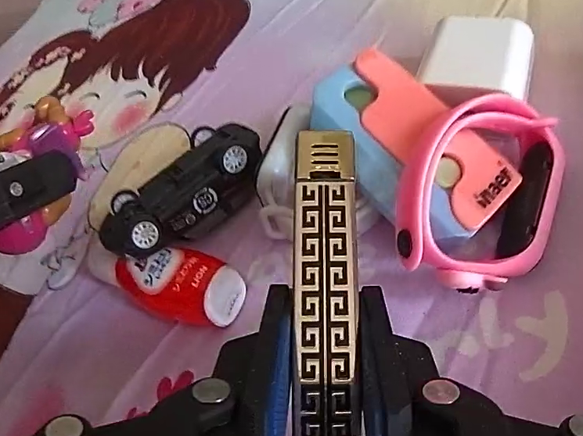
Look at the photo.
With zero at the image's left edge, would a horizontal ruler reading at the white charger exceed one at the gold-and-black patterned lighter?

Yes

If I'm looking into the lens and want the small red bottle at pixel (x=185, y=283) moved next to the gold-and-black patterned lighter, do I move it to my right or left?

Left

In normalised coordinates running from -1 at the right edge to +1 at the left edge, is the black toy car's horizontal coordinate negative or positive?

Positive

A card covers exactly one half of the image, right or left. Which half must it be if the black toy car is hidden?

Left

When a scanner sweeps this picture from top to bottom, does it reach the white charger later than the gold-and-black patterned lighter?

No

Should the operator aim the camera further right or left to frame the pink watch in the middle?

Right

